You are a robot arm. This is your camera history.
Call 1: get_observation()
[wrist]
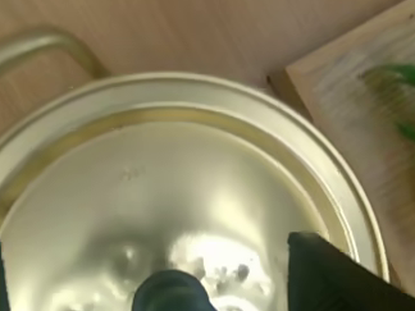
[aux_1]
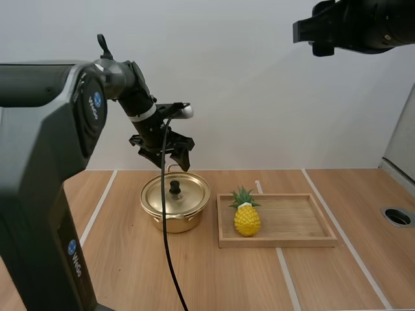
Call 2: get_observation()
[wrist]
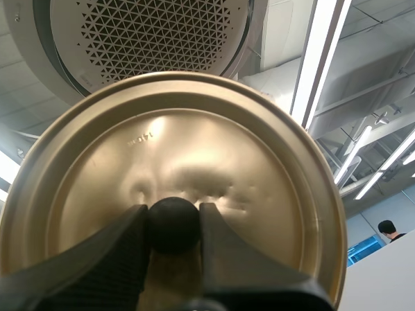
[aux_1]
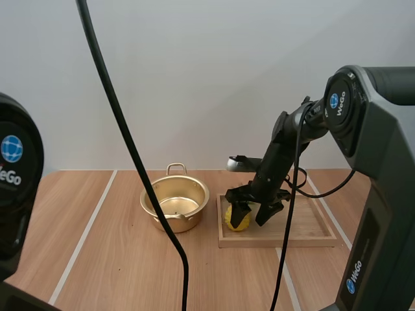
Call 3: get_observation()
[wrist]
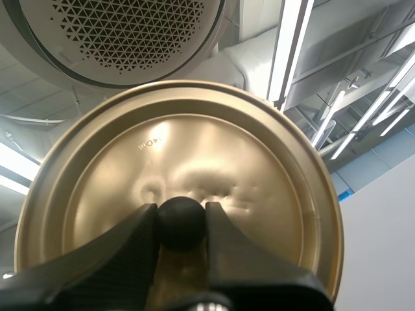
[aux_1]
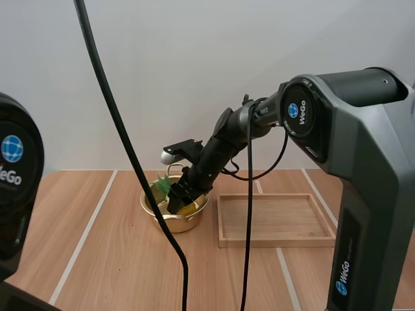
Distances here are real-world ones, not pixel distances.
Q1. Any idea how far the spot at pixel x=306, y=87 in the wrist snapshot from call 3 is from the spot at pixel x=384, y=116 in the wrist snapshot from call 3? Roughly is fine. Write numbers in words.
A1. two hundred sixty-four centimetres

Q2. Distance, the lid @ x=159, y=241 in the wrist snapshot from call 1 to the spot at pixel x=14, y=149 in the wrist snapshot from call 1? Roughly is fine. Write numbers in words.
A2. six centimetres

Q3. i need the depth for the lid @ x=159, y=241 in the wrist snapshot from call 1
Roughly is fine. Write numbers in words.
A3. eighteen centimetres

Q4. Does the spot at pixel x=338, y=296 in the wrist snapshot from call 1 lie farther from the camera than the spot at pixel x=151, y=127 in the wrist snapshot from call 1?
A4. no

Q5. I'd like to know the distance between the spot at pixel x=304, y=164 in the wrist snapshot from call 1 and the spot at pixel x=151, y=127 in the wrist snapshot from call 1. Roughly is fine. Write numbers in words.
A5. six centimetres

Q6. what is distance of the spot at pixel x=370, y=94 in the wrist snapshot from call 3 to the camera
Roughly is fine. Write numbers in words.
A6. three hundred seventy-seven centimetres

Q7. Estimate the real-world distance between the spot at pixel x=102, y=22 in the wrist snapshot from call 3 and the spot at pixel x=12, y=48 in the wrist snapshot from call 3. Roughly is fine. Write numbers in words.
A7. thirty-five centimetres

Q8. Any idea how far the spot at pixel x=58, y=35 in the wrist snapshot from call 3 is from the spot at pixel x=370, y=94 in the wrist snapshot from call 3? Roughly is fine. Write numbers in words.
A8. four hundred twelve centimetres

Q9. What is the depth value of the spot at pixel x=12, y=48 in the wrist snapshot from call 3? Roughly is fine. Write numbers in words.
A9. ninety-five centimetres

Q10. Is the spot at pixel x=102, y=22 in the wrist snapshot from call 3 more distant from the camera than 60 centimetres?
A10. yes

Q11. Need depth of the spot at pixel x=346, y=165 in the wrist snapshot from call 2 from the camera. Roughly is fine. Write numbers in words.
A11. three hundred seventy centimetres

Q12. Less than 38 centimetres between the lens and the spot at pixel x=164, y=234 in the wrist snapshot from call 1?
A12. yes

